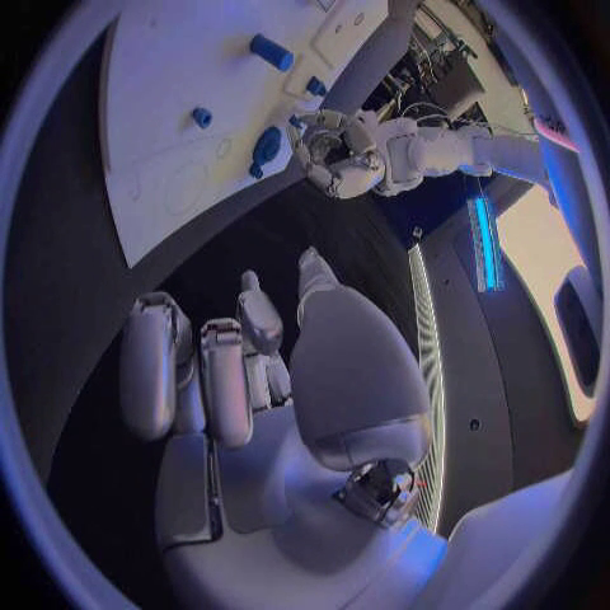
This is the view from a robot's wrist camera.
Q: Who's farther from the camera here, the spot at [258, 173] or the spot at [192, 206]?
A: spot at [258, 173]
Q: If I'm looking through this camera, how far away is the spot at [240, 118]? I need it in centimeters.
A: 15.4
Q: The spot at [282, 131] is less than 60 cm from camera, true? True or false?
A: True.
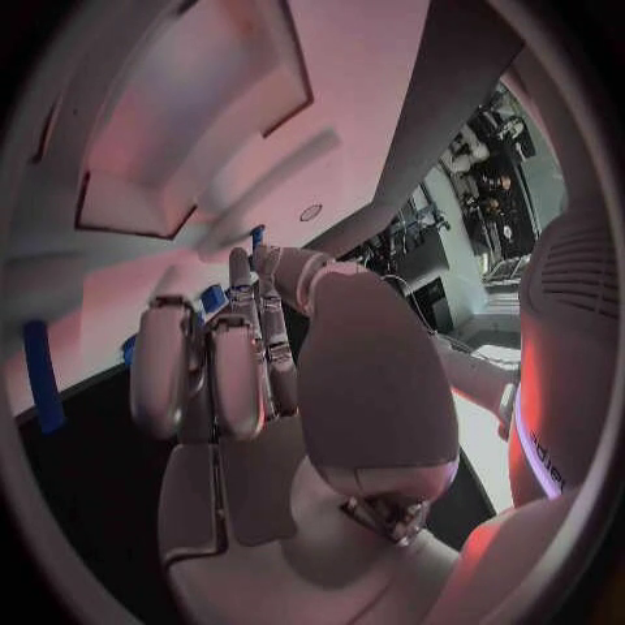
Q: Who's farther from the camera here, the spot at [246, 193] or the spot at [182, 207]?
A: spot at [246, 193]
Q: If I'm looking through this camera, how far away is the spot at [219, 262]? I need it in centimeters.
A: 13.4
Q: The spot at [336, 164] is less than 6 cm from camera, true? True or false?
A: False.
